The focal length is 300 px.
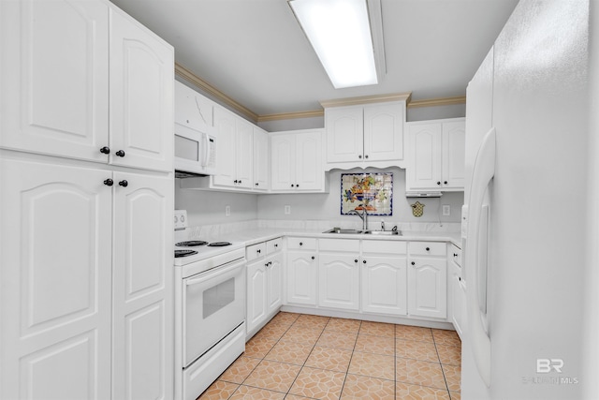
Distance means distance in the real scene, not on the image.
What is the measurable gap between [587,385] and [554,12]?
0.49 meters

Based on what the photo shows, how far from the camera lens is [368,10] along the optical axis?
1.63 meters

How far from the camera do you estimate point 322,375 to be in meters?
2.16

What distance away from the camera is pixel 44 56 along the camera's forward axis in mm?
1082

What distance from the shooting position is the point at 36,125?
1058 mm

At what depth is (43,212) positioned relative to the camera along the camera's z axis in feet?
3.56

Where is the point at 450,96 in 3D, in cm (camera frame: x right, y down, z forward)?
(168, -115, 329)

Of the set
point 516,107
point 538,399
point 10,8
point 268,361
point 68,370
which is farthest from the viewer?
point 268,361

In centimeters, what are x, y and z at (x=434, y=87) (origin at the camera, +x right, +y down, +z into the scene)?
(140, -116, 307)

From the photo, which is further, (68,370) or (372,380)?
(372,380)

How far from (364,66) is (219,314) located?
2.18 meters

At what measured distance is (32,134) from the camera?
3.43 ft

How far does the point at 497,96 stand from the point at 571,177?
37 centimetres

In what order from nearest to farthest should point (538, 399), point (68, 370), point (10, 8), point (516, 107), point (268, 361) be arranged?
point (538, 399), point (516, 107), point (10, 8), point (68, 370), point (268, 361)

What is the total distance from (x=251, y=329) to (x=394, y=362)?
1223 mm

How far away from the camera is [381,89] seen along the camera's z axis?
3.13 meters

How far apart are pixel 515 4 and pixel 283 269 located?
290 cm

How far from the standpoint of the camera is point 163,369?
5.45ft

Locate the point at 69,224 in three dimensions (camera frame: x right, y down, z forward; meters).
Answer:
(-0.91, 0.10, 1.18)

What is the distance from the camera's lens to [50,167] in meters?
1.11

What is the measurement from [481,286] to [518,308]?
17cm

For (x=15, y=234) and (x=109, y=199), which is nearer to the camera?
(x=15, y=234)

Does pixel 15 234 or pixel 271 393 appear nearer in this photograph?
pixel 15 234
